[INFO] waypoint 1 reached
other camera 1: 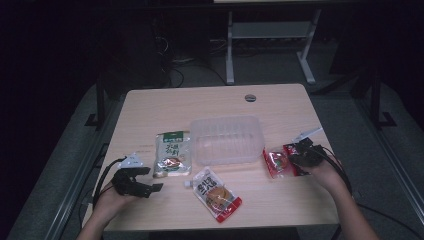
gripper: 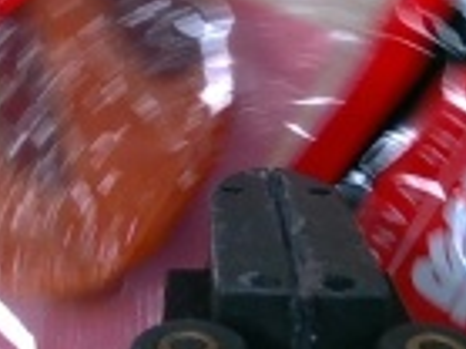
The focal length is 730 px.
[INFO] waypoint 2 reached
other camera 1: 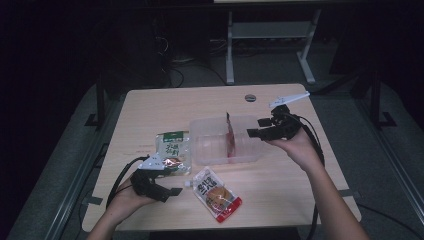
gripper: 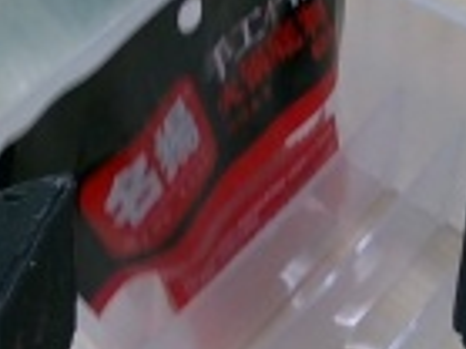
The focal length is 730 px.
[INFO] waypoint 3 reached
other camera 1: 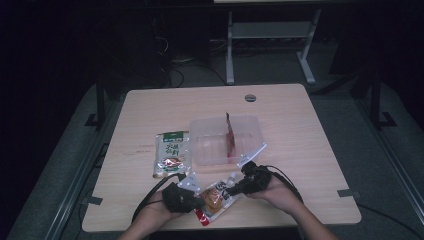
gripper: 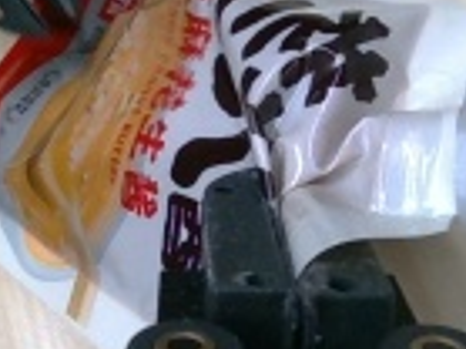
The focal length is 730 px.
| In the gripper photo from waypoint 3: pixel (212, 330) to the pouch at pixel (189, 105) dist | 5 centimeters. |
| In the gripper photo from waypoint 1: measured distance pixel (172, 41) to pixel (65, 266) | 4 centimeters. |
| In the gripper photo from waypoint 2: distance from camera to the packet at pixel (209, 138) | 19 centimeters. |
